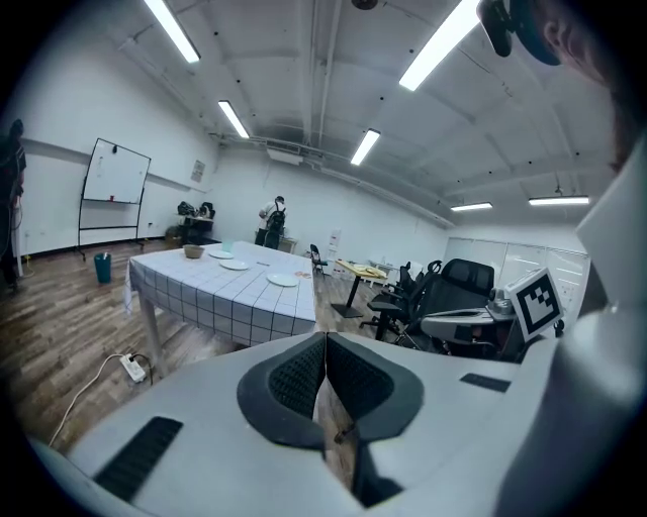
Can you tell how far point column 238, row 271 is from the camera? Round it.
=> It's 0.7 m away.
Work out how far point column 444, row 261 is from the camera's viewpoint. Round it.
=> It's about 4.7 m away.
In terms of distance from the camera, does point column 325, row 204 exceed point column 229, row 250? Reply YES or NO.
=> YES
